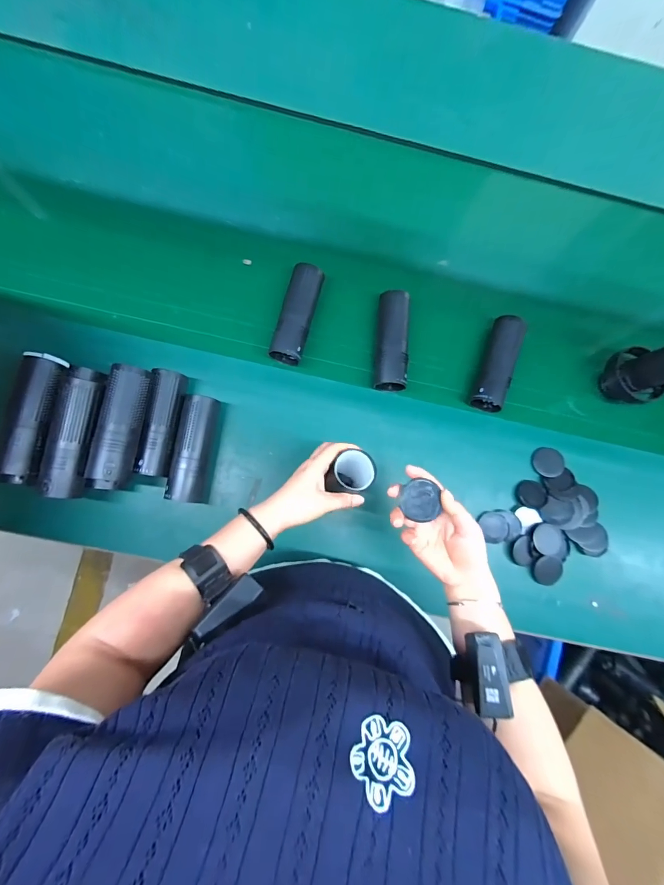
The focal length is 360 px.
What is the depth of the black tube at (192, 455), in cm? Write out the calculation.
Endpoints: (206, 396), (184, 502)
Physical span ≈ 16.9 cm
Apparent span = √((206 − 184)² + (502 − 396)²) = 108 px
Depth = focal length × physical span ÷ apparent span = 360 × 16.9 ÷ 108 = 56.3 cm
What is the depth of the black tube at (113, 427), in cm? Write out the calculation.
Endpoints: (132, 366), (104, 490)
Physical span ≈ 18.1 cm
Apparent span = √((132 − 104)² + (490 − 366)²) = 127 px
Depth = focal length × physical span ÷ apparent span = 360 × 18.1 ÷ 127 = 51.3 cm
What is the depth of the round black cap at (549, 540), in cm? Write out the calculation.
Endpoints: (549, 523), (549, 556)
Physical span ≈ 5.4 cm
Apparent span = 556 − 523 = 33 px
Depth = focal length × physical span ÷ apparent span = 360 × 5.4 ÷ 33 = 58.9 cm
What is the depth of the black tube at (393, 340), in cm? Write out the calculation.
Endpoints: (394, 290), (389, 391)
Physical span ≈ 17.3 cm
Apparent span = √((394 − 389)² + (391 − 290)²) = 101 px
Depth = focal length × physical span ÷ apparent span = 360 × 17.3 ÷ 101 = 61.7 cm
